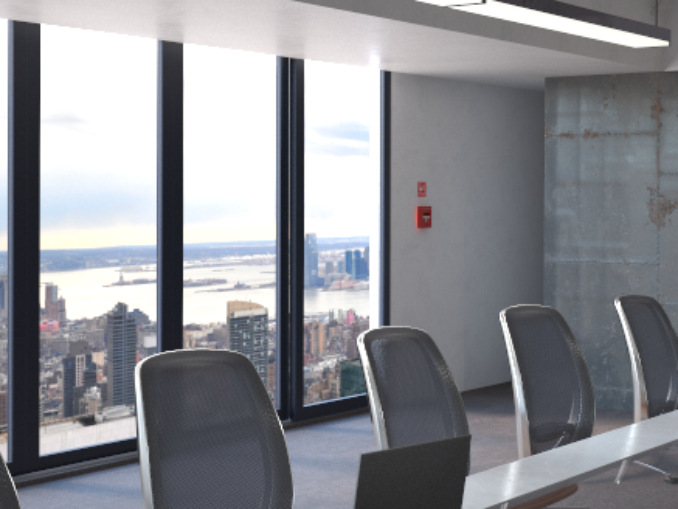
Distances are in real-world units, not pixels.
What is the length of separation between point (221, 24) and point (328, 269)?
9.35 ft

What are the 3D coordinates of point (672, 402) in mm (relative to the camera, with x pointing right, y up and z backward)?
(1490, -662, -6090)

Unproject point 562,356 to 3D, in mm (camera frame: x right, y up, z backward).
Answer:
(901, -410, -5517)

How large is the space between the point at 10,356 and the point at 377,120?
369 cm

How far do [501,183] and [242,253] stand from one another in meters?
3.29

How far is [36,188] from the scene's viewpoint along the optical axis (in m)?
7.87

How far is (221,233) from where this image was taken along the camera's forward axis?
911 centimetres

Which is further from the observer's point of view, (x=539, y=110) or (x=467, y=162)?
(x=539, y=110)

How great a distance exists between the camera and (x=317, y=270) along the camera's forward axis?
32.3 ft

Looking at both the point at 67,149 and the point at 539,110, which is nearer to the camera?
the point at 67,149

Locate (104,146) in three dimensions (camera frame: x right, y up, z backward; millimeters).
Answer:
(-1389, 644, -8282)

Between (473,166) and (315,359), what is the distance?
2.51 meters

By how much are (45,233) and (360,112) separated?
3.04 m

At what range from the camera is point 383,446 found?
4.35m

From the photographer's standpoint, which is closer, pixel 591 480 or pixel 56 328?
pixel 591 480

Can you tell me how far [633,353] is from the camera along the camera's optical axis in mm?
5872

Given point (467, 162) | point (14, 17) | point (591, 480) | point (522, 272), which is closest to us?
point (591, 480)

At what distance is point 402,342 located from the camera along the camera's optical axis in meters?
4.60

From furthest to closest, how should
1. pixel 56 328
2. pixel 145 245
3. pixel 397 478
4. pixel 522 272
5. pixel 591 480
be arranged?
pixel 522 272
pixel 145 245
pixel 56 328
pixel 591 480
pixel 397 478

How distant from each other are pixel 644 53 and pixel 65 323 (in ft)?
14.8

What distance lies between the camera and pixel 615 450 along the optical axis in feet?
15.1

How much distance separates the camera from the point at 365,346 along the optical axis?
445 centimetres

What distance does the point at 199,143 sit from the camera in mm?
8927
